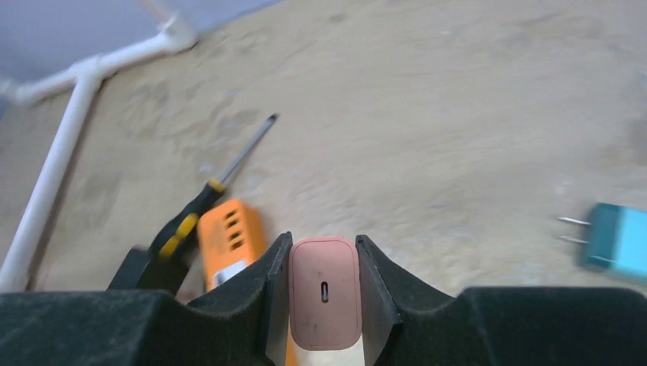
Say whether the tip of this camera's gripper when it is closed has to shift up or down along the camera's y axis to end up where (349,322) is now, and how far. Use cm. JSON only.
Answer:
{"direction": "down", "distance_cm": 2.4}

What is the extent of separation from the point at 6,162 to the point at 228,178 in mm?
490

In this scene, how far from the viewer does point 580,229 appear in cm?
22.7

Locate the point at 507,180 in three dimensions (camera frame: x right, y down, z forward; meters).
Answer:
(0.139, -0.006, 0.257)

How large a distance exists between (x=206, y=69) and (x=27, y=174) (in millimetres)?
353

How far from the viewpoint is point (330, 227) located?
0.973 ft

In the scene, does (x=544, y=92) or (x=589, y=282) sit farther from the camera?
(x=544, y=92)

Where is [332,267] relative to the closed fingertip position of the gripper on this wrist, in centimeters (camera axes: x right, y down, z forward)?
(0.3, 0.4, -2.1)

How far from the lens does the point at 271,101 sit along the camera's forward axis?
0.386m

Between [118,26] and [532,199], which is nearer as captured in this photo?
[532,199]

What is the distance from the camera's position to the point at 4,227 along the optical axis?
490mm

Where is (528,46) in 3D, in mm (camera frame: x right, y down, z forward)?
(178, -128, 295)

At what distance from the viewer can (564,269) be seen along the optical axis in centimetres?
22.2

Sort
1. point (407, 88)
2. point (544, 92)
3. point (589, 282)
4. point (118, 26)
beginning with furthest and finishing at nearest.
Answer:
1. point (118, 26)
2. point (407, 88)
3. point (544, 92)
4. point (589, 282)

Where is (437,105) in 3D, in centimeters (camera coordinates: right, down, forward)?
(9.9, -7.6, 30.5)

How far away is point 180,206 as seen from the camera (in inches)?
14.72

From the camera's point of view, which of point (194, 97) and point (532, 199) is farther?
point (194, 97)

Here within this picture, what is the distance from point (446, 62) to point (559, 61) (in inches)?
3.65

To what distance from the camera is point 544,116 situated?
0.266 meters

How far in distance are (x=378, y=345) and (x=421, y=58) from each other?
0.309 m

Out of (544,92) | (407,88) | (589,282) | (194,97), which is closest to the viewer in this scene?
(589,282)

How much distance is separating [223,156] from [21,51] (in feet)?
1.641

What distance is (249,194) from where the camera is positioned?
0.345 metres

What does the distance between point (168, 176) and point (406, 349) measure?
401 mm

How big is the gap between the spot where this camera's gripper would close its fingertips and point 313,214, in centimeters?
16.0

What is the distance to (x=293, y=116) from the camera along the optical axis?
1.196 feet

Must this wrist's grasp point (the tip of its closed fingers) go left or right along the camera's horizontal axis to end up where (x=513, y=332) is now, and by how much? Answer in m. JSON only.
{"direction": "right", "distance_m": 0.020}
